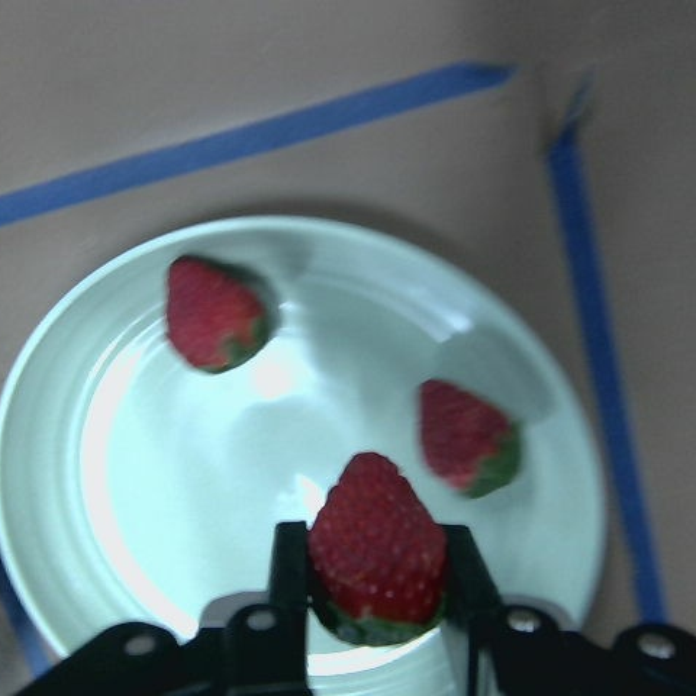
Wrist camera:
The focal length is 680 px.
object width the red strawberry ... 3 centimeters.
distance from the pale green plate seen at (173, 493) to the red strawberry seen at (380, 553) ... 13 centimeters.
